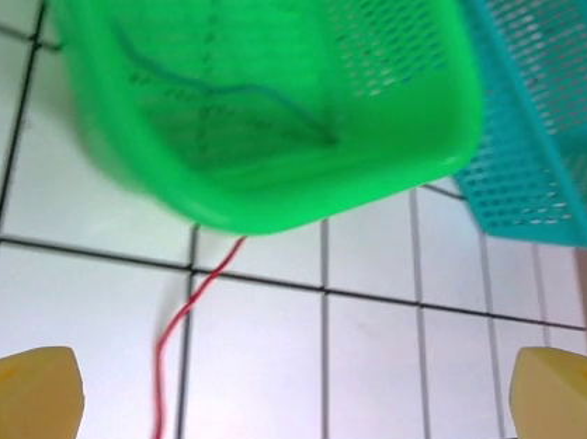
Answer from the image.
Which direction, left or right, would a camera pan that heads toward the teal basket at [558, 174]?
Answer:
right
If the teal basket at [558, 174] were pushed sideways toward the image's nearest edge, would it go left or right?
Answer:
right
